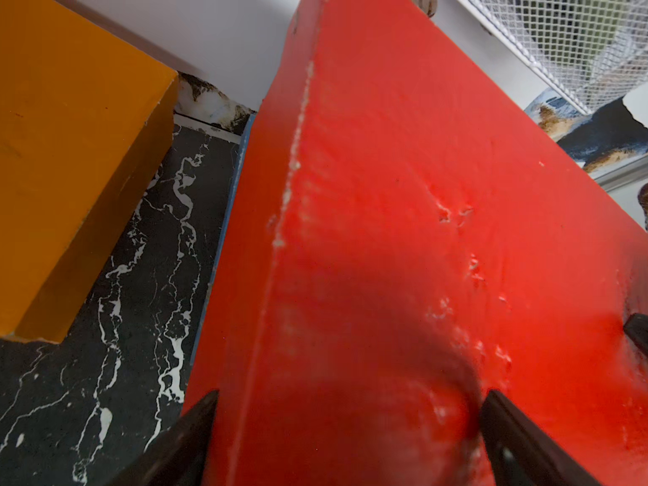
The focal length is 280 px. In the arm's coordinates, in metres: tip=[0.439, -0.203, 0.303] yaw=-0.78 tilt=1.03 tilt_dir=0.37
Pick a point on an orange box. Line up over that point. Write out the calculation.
Orange box: pixel (69, 98)
Where the gripper would land: (356, 405)
Offset right in the image ≈ -0.163 m
Offset up in the image ≈ 0.203 m
Image right, in the arm's axes = (cos(yaw), sin(yaw)) = (cos(-0.78), sin(-0.78)) = (0.711, -0.703)
Image up, in the arm's axes = (-sin(yaw), cos(yaw)) = (0.703, 0.711)
Move = offset right · image right + offset up · image up = -0.163 · (0.711, -0.703) + 0.203 · (0.703, 0.711) = (0.027, 0.259) m
New position = tip + move = (0.439, -0.203) + (0.027, 0.259) = (0.466, 0.056) m
Length of the move = √(0.027² + 0.259²) = 0.260 m
Lined up already (within 0.02 m)? 0.260 ≥ 0.02, so no
